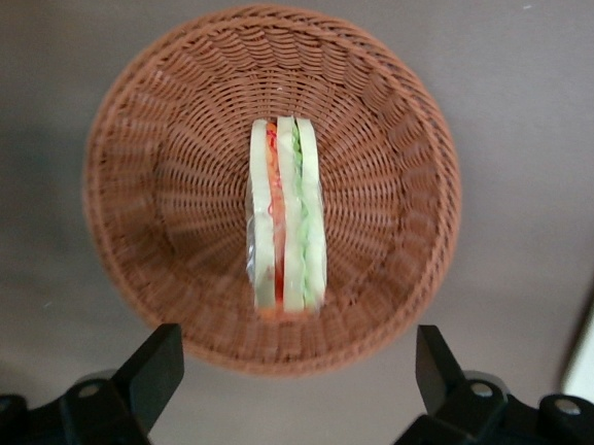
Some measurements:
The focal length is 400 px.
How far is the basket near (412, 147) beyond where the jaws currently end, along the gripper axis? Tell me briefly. 164 mm along the approach axis.
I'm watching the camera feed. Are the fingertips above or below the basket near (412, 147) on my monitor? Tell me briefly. In the photo, the fingertips are below the basket near (412, 147).
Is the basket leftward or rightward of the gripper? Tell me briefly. Right, I think.
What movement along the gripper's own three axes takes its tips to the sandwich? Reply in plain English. Approximately 18 mm to the left, 27 mm up and 110 mm forward.
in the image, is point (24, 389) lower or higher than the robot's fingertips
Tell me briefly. Point (24, 389) is lower in the image.
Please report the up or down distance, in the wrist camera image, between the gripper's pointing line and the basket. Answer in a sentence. Offset is 70 mm up.
